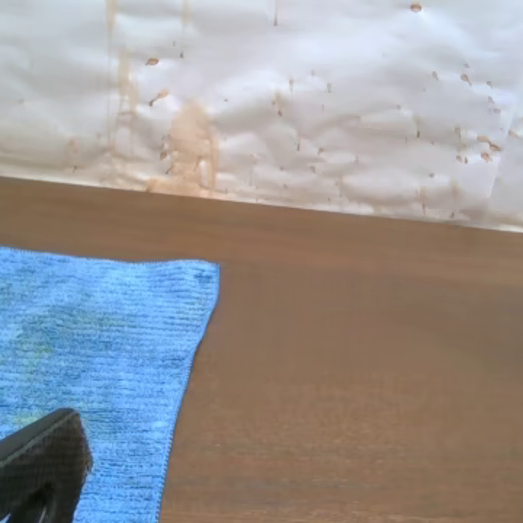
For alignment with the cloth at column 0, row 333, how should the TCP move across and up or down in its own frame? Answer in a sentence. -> Shift 9.4 inches left and 5.0 inches down.
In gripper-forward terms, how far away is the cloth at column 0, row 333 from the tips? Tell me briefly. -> 7.9 inches ahead.
